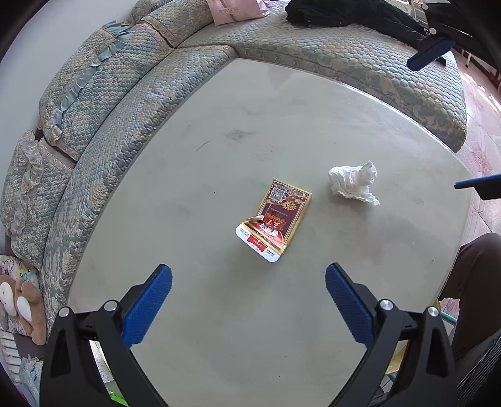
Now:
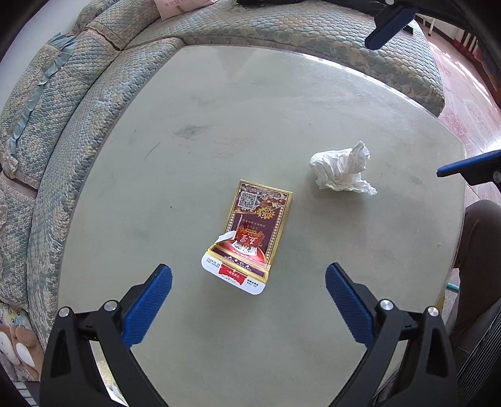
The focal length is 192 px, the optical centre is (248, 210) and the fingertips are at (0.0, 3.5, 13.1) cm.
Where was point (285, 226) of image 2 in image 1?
[303, 218]
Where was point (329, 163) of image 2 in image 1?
[343, 175]
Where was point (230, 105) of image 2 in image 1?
[273, 119]
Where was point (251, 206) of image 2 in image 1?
[279, 199]
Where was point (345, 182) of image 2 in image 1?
[354, 192]
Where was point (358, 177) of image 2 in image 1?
[366, 190]
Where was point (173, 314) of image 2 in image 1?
[196, 278]
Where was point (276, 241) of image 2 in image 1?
[293, 228]
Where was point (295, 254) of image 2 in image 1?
[307, 241]
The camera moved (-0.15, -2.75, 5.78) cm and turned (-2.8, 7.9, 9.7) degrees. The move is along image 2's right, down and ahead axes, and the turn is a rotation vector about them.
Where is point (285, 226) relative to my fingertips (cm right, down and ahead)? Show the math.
Match in image 1: (303, 218)
Lens distortion: small
With the camera's turn undone = (303, 218) rotated by (2.8, -7.9, -9.7) degrees = (275, 202)
Shift in y = 202 - 226 = -24 px
Pixels from centre = 202 - 210 = -8 px
Depth = (focal length · move down - pixels from centre · move ahead) / shift = (192 · (-2.75) - (-8) · 5.78) / (-24) = (-528 - (-46.24)) / (-24) = -481.76 / (-24) = 20.1 cm
Right of the camera = (x - centre x) · depth / focal length = (285 - 248) · 20.1 / 192 = 3.9 cm
Down from the camera = (y - centre y) · depth / focal length = (226 - 210) · 20.1 / 192 = 1.7 cm
From the fingertips = (right, down, depth) - fingertips = (3.9, 1.7, 20.1) - (0.0, 3.5, 13.1) = (3.9, -1.8, 7.0) cm
Is that point where the fingertips would close? no
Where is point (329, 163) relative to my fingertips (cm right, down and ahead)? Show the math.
Match in image 1: (343, 175)
Lens distortion: too large to triangulate
Depth by eye ≈ 17.8 cm
Right of the camera ≈ 8.3 cm
Down from the camera ≈ -4.8 cm
From the fingertips = (right, down, depth) - fingertips = (8.3, -4.8, 17.8) - (0.0, 3.5, 13.1) = (8.3, -8.3, 4.7) cm
Is that point where the fingertips would close? no
